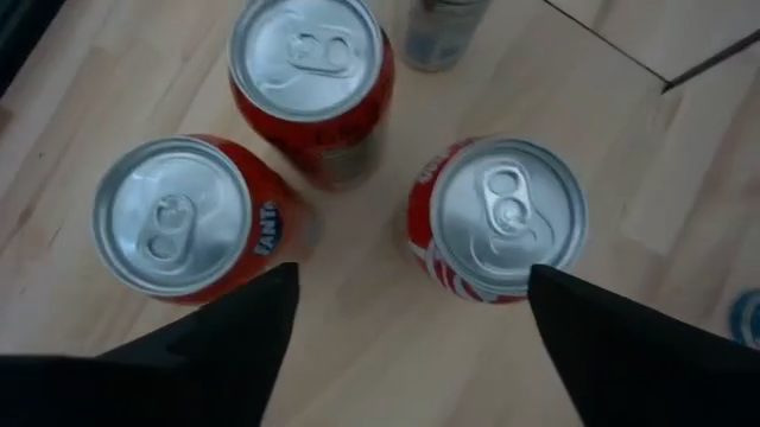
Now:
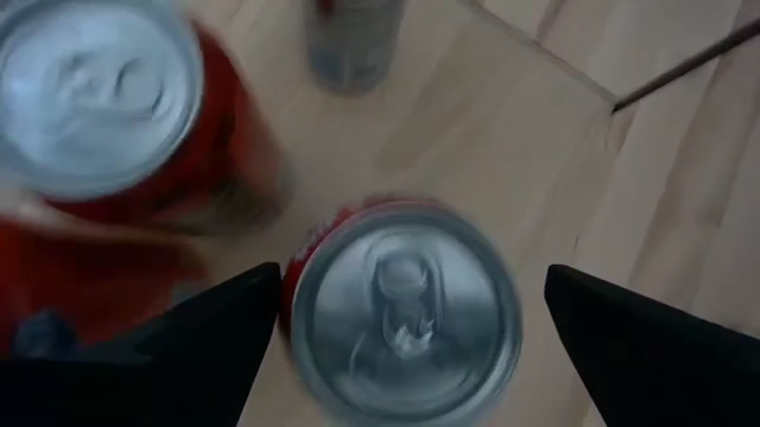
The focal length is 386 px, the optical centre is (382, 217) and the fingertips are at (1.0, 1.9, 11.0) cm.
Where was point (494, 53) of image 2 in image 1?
[559, 42]
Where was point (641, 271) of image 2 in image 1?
[689, 232]
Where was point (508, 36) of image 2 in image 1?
[571, 27]
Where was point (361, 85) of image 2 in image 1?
[442, 65]
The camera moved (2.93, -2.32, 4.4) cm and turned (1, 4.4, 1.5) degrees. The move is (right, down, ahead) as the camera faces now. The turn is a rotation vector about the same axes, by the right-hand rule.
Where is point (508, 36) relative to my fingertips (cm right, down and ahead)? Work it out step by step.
In image 1: (571, 27)
Lens distortion: small
With the camera's turn undone = (571, 27) rotated by (-1, -4.4, -1.5) degrees = (529, 37)
Parallax in x = 529 − 508 = 21 px
Pixels from centre = 529 − 382 = 147 px
Depth = (focal length × move right − pixels from centre × move ahead) / parallax = (386 × 2.93 − 147 × 4.4) / 21 = (1130.98 − 646.8) / 21 = 484.18 / 21 = 23.1 cm
Right of the camera = (x − centre x) × depth / focal length = (508 − 382) × 23.1 / 386 = 7.5 cm
Down from the camera = (y − centre y) × depth / focal length = (36 − 217) × 23.1 / 386 = -10.8 cm
Offset = (right, down, depth) − fingertips = (7.5, -10.8, 23.1) − (1.0, 1.9, 11.0) = (6.5, -12.7, 12.1) cm
Between the fingers? no
